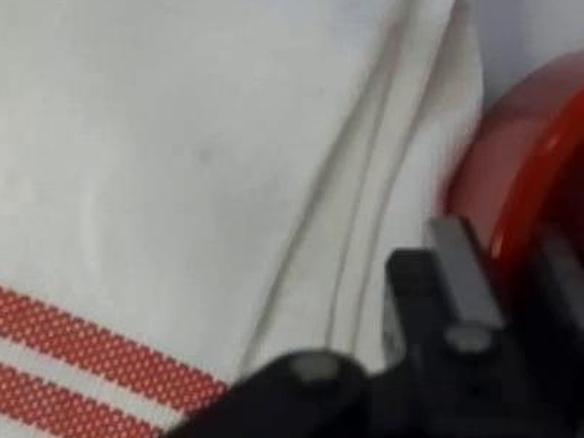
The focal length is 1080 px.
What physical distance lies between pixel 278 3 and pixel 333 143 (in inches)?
1.13

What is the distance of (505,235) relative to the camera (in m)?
0.157

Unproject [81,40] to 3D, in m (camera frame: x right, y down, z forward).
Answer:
(-0.041, -0.035, 0.208)

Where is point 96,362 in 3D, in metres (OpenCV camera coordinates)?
(-0.039, 0.029, 0.217)

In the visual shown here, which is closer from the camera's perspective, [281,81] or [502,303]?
[502,303]

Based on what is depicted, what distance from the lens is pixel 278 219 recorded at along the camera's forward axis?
21.0 centimetres

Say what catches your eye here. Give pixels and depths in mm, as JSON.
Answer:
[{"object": "striped towel", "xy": [53, 121], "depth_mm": 211}]

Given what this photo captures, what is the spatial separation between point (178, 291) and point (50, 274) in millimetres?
26

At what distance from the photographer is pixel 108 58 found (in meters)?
0.208

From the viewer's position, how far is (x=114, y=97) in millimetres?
209

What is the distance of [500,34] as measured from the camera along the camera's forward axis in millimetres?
226

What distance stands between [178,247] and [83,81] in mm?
37

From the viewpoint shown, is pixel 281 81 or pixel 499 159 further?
pixel 281 81

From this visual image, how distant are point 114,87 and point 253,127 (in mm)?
28

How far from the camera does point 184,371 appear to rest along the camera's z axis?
0.707 ft

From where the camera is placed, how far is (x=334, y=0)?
203 mm

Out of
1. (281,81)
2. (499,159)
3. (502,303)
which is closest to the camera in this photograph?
(502,303)

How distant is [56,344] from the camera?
21.7 centimetres
